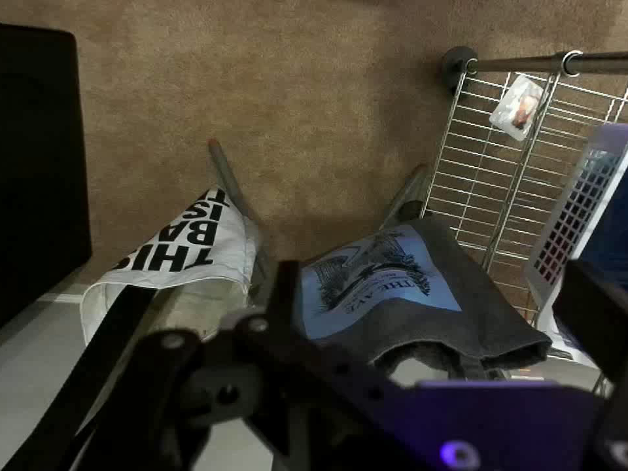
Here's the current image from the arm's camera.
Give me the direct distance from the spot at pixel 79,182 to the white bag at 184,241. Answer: 76.3 cm or so.
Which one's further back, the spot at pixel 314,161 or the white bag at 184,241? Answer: Looks like the spot at pixel 314,161.
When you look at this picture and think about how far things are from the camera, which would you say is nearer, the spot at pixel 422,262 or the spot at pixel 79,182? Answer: I'd say the spot at pixel 422,262.
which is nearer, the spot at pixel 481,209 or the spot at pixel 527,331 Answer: The spot at pixel 527,331.
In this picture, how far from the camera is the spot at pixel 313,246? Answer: 132.1 cm from the camera.
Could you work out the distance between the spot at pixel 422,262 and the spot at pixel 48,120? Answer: My estimate is 90.4 cm.
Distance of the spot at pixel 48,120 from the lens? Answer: 108.9 cm from the camera.
